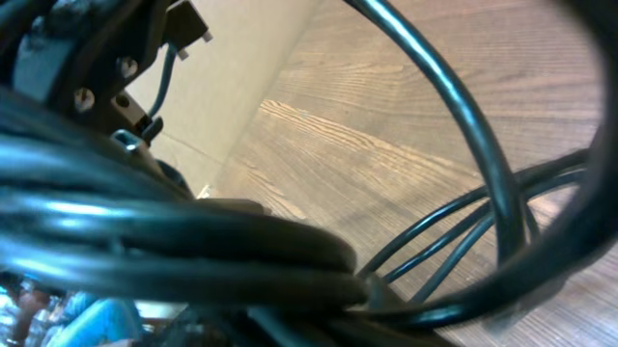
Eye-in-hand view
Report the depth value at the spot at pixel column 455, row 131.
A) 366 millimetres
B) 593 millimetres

A)

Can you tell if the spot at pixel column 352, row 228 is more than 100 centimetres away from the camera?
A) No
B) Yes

A)

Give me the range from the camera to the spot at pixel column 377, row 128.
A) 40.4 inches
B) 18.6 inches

B)

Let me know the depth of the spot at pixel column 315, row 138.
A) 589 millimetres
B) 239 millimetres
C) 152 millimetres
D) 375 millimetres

A)

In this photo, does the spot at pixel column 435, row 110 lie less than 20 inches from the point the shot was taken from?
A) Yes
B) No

A)

